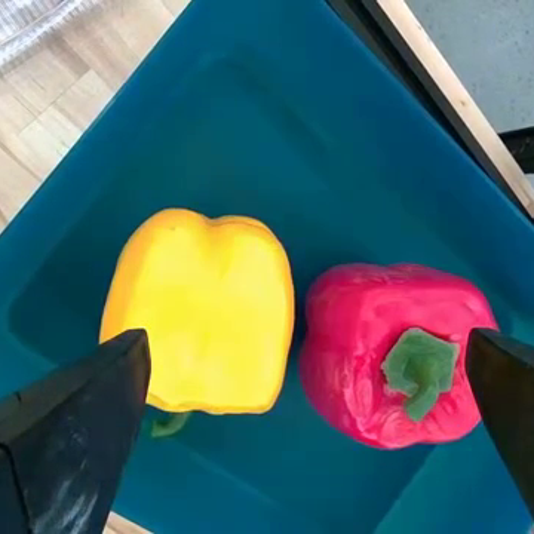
<question>If the yellow pepper at (199, 310) and the red pepper at (392, 356) were packed into a tray keeping their left-to-right order from the photo, which end would the yellow pepper at (199, 310) go in, left or right?</question>
<answer>Left</answer>
<question>Tapping the red pepper at (392, 356) on its right side as the camera sees it: will that move the red pepper at (392, 356) away from the yellow pepper at (199, 310)?</question>
<answer>No</answer>
